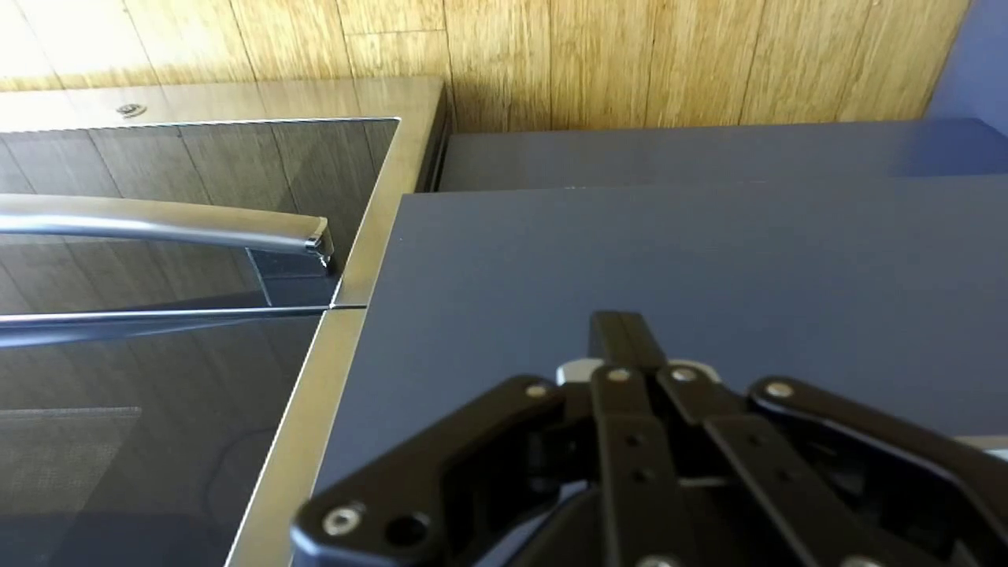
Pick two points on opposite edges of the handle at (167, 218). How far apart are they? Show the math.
Real size ~ 2.9 cm
Edges: (165, 240), (169, 201)
Size in pixels = sqrt((169 - 165)**2 + (240 - 201)**2) = 39 px
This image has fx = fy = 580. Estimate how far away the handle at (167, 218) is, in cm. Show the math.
Depth = focal length * real size / size in pixels = 580 * 2.9 / 39 = 43.1 cm
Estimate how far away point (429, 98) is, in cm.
68.8
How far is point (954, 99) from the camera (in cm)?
73.9
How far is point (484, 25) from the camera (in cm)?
72.7
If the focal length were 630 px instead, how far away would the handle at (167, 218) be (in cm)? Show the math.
Depth = focal length * real size / size in pixels = 630 * 2.9 / 39 = 46.8 cm
